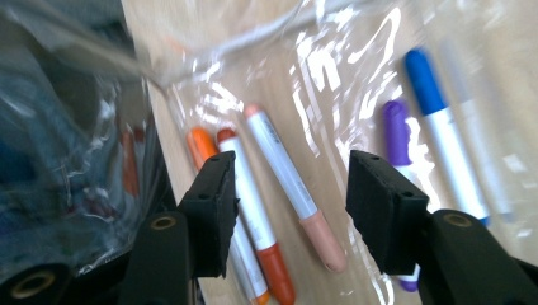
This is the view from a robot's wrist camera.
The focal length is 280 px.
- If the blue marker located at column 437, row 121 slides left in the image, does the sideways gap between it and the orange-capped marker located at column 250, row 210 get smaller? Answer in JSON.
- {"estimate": "yes"}
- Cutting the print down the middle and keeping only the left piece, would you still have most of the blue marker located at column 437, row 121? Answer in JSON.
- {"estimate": "no"}
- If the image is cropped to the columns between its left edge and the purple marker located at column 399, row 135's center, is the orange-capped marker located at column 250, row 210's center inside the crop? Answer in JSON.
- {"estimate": "yes"}
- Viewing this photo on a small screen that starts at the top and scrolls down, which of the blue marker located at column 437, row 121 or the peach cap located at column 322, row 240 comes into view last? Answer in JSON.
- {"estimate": "the peach cap"}
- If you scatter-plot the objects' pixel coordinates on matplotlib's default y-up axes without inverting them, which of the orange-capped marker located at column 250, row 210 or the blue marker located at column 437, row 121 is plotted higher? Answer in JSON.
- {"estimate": "the orange-capped marker"}
